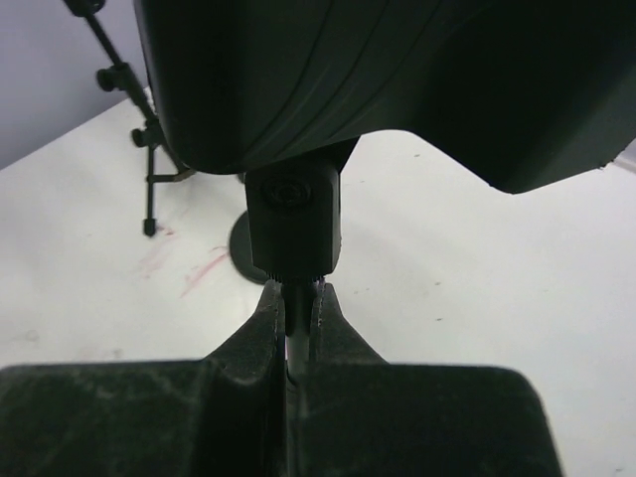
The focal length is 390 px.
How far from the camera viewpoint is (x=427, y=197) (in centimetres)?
44.2

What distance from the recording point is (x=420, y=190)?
1.472ft

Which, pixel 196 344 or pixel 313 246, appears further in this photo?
pixel 196 344

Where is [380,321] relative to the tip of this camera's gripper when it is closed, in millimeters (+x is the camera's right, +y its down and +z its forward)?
(62, 57, 220)

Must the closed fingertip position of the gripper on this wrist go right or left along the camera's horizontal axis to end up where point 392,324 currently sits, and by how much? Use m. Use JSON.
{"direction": "right", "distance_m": 0.073}

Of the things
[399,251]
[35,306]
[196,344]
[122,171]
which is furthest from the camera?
[122,171]

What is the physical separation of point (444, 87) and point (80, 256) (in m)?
0.510

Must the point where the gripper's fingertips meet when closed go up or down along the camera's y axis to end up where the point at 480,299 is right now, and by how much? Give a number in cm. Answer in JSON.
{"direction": "down", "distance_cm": 3.6}

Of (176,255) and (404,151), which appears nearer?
(176,255)

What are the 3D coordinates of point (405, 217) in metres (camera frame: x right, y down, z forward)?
(0.094, -0.026, 0.431)

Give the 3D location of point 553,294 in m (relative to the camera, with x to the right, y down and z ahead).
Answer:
(0.215, 0.050, 0.358)

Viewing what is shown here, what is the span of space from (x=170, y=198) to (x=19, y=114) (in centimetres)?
32.6

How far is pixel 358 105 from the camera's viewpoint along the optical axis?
0.210 ft

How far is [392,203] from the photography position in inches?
17.51

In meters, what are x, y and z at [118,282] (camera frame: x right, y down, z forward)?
(-0.228, 0.048, 0.438)

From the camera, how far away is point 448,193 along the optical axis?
1.444 feet

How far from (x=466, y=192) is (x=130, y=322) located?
39.1 cm

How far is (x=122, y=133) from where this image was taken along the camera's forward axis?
59.6cm

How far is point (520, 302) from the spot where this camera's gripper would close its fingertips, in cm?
28.6

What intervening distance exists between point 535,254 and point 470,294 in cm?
8.0

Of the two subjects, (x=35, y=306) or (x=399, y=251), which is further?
(x=35, y=306)

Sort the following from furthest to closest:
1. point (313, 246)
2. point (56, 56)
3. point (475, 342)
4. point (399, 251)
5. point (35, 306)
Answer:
point (56, 56)
point (35, 306)
point (399, 251)
point (475, 342)
point (313, 246)

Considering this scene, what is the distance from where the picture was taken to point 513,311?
0.355 metres

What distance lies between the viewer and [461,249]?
1.305ft

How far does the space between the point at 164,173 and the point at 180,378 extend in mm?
531

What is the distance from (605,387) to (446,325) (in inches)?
5.09

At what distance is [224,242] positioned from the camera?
448mm
